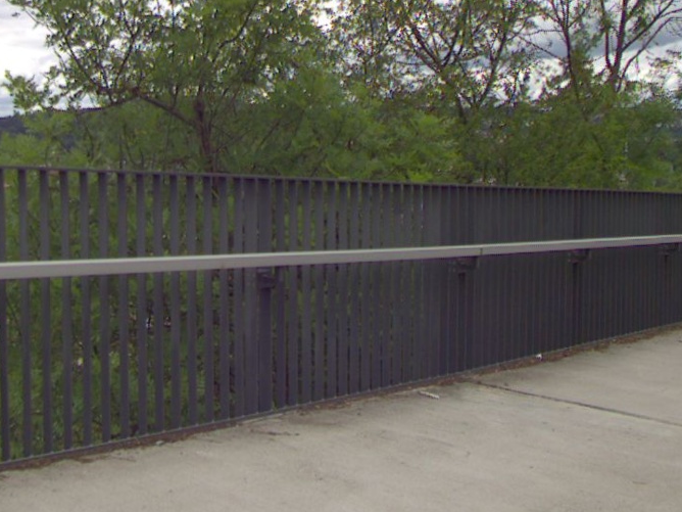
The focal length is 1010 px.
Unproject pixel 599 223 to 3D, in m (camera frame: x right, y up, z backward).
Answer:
(2.14, 0.28, -9.28)

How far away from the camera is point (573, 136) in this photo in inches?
493

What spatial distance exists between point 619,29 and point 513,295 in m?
8.60

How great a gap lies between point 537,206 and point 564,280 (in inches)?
31.4

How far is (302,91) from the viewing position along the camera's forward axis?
8.06 meters

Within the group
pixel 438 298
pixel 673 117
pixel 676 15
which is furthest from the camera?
pixel 676 15

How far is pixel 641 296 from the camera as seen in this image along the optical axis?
1008 cm

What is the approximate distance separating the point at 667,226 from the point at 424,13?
12.6 feet

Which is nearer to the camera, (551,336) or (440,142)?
(551,336)

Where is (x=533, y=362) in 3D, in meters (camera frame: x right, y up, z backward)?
(1.35, -0.73, -7.91)

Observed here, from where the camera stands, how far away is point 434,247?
6725 millimetres

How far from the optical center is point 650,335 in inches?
384

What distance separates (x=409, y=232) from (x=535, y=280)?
1.85 m

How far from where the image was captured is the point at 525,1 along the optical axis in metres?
13.0

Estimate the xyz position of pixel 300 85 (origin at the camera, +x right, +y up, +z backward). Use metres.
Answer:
(-0.36, 1.41, -8.72)

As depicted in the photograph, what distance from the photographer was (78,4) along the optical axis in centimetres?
740

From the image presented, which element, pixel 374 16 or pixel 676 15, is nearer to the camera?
pixel 374 16

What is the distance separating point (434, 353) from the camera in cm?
711

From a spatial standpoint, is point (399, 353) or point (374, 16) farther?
point (374, 16)

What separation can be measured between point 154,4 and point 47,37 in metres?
1.21

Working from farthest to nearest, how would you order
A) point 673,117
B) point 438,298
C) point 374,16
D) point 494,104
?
point 673,117
point 494,104
point 374,16
point 438,298

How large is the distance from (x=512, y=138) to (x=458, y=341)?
449 centimetres

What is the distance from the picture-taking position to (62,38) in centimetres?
786
